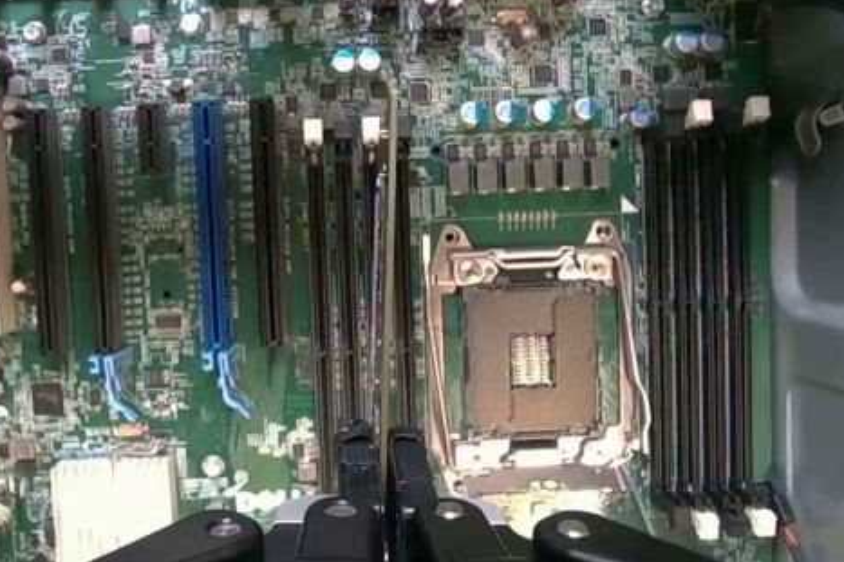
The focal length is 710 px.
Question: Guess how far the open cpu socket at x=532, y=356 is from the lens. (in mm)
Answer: About 265 millimetres.

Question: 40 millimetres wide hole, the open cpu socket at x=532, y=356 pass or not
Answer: No.

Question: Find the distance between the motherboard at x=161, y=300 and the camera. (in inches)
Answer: About 10.5 inches.

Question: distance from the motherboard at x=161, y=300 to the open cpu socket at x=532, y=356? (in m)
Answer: About 0.140 metres.

